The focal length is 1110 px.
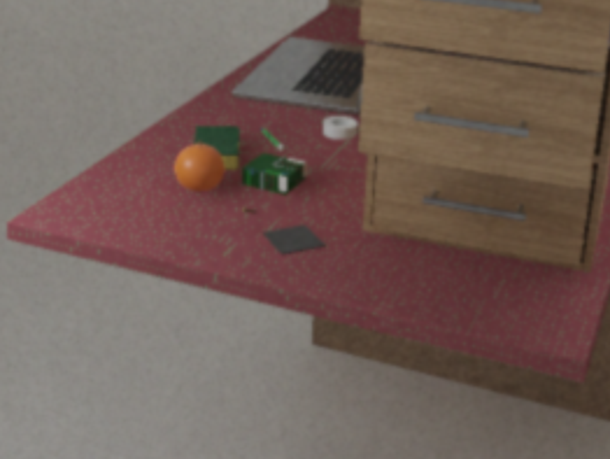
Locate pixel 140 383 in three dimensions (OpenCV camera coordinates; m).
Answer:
(-0.412, 0.382, 2.857)

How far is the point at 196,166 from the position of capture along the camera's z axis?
162.2 cm

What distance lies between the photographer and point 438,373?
291.7 centimetres

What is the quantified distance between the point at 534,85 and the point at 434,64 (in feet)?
0.397

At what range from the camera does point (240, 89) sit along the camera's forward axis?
2023mm

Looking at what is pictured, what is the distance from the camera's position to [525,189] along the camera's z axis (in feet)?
4.775

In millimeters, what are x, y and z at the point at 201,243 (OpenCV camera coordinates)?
(-141, 18, 1522)

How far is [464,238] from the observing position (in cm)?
151.5

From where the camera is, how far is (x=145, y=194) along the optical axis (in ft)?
5.411

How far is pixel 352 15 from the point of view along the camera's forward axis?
8.273 feet

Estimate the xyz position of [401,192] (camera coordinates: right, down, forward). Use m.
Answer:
(0.132, -0.051, 1.514)

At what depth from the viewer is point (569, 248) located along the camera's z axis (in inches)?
57.93

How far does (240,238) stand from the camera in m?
1.538

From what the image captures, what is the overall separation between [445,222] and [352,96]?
561 millimetres
